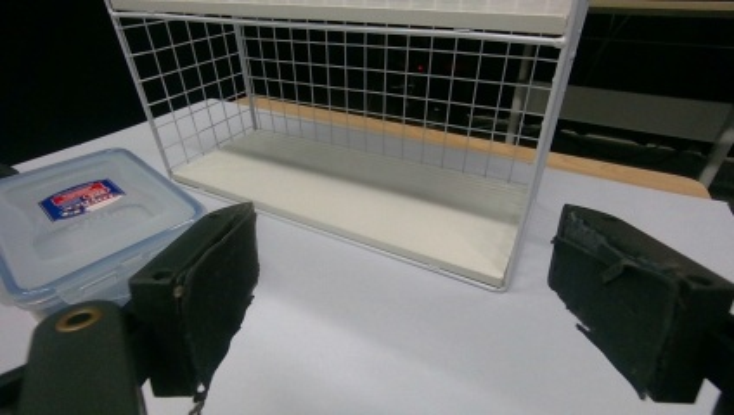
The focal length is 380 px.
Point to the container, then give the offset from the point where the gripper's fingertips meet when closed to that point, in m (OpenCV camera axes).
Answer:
(77,215), offset (-0.228, 0.000, 0.170)

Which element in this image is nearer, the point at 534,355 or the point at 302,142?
the point at 534,355

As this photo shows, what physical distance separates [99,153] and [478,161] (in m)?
0.42

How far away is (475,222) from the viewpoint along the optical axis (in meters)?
0.35

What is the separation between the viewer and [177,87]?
30.66 inches

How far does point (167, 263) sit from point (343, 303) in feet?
0.76

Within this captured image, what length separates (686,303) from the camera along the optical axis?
0.190ft

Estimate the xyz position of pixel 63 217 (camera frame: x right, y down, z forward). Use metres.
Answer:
(-0.229, 0.008, 0.281)

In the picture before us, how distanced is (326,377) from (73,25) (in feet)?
2.48

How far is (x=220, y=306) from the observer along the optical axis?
8.1 cm

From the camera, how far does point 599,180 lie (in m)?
0.45

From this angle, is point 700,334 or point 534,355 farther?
point 534,355

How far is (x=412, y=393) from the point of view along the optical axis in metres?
0.23

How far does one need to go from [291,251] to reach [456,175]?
0.673 ft

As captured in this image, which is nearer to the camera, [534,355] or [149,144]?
[534,355]

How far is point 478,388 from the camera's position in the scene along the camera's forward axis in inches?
9.17

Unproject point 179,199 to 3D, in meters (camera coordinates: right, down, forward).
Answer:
(-0.149, -0.006, 0.299)

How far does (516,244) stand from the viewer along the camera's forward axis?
29.1 cm
